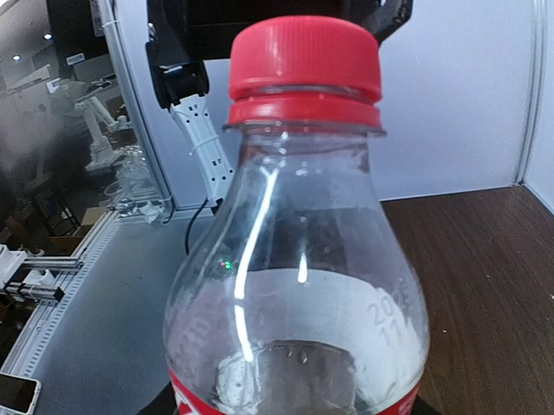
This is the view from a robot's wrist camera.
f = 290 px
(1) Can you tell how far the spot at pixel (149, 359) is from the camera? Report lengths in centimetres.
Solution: The camera is 40.8 centimetres from the spot at pixel (149, 359).
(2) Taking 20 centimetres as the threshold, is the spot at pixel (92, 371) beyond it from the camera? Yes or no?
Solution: Yes.
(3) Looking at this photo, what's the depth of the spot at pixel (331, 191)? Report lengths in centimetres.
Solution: It's 6.4 centimetres away.
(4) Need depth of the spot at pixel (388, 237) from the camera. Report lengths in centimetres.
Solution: 6.9 centimetres or so.
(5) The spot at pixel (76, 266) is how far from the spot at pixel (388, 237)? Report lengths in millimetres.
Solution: My estimate is 803 millimetres.
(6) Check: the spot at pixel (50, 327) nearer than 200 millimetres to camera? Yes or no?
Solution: No.
